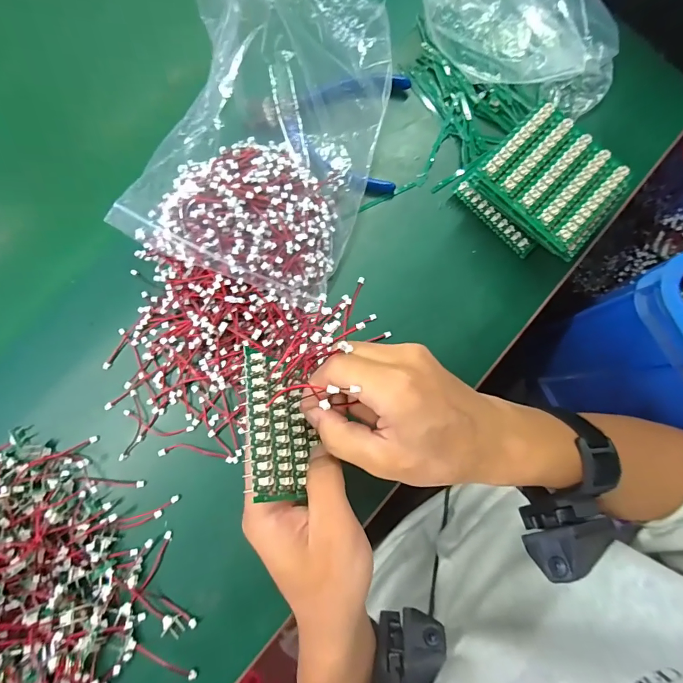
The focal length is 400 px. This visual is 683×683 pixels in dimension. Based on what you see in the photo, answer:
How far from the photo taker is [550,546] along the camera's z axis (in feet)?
0.779

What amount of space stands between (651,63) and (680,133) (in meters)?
0.068

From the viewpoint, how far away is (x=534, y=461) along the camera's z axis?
0.757ft

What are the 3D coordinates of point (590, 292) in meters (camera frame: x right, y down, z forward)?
(0.437, -0.087, 0.688)

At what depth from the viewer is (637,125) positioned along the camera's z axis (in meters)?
0.346

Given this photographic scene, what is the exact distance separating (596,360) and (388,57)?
45.8 cm

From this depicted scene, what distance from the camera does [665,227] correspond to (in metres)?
0.703

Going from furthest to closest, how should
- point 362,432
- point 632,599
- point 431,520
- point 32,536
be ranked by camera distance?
point 431,520
point 32,536
point 632,599
point 362,432

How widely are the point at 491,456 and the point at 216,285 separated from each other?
21.0 cm

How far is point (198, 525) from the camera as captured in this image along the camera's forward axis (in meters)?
0.297

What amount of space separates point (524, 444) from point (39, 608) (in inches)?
12.76

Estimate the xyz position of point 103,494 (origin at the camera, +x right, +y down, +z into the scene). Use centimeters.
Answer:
(-17.7, 11.4, 29.8)

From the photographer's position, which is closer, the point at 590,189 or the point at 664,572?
the point at 664,572

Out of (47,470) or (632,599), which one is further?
(47,470)

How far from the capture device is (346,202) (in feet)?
1.057

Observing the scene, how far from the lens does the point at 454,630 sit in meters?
0.327

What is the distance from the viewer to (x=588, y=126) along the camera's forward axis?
13.48 inches

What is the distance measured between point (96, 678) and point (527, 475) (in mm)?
318

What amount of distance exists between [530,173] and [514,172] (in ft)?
0.037

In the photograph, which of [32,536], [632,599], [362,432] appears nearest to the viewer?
[362,432]

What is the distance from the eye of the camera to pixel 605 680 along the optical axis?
8.28 inches

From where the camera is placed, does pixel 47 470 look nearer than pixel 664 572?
No

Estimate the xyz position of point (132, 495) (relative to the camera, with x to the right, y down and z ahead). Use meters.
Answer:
(-0.159, 0.117, 0.304)
